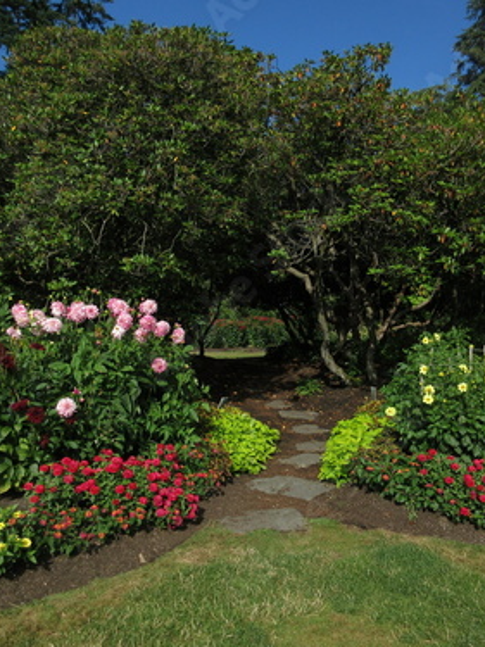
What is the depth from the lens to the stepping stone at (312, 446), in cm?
621.9
